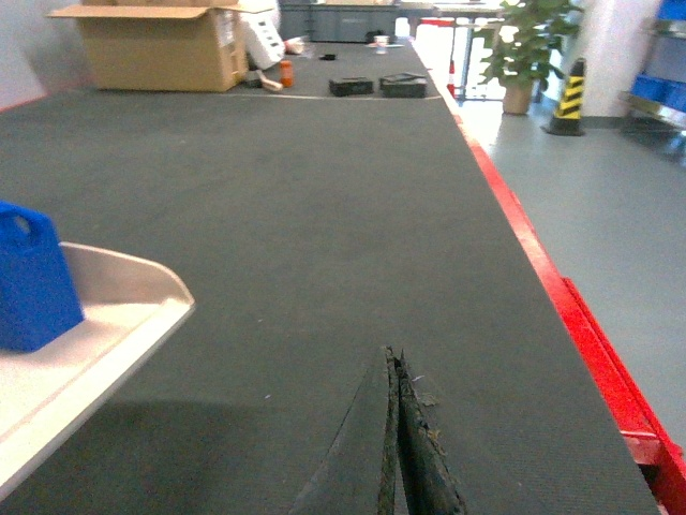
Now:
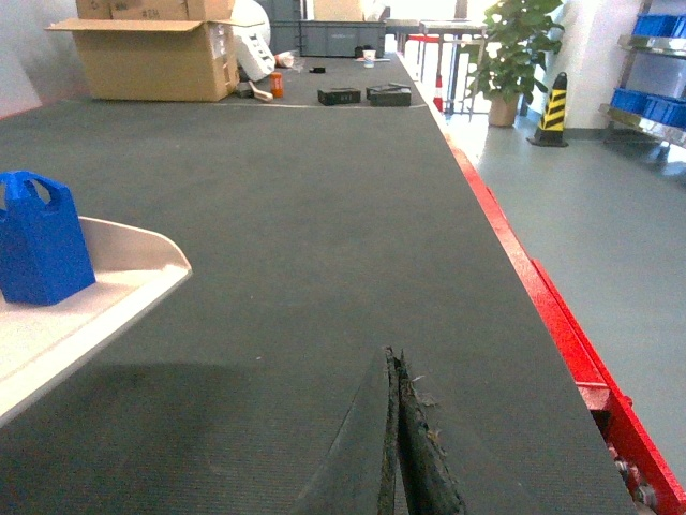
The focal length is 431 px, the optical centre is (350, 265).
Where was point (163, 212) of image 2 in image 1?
[167, 219]
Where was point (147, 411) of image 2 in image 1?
[145, 462]
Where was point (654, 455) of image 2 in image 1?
out of view
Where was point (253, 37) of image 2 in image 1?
[262, 22]
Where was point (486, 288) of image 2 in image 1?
[514, 311]
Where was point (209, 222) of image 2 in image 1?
[215, 230]
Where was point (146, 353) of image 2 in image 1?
[145, 389]
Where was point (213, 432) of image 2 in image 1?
[218, 490]
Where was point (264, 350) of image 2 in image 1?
[273, 386]
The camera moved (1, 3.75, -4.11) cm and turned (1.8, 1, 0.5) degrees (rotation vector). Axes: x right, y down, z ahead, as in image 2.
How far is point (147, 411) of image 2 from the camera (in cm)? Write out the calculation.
Match in image 1: (145, 462)
Lens distortion: small
Corrected for the turn = (145, 462) rotated by (-1.8, -1, -0.5) degrees = (134, 482)
Parallax in y = 482 − 411 = 71 px
Pixels from centre = 482 − 265 = 217 px
Depth = (focal length × move down − pixels from centre × move ahead) / parallax = (431 × 3.75 − 217 × (-4.11)) / 71 = (1616.25 − (-891.87)) / 71 = 2508.12 / 71 = 35.3 cm
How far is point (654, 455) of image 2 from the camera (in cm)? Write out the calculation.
Match in image 1: out of view, so can't triangulate
Depth by eye ≈ 32.2 cm
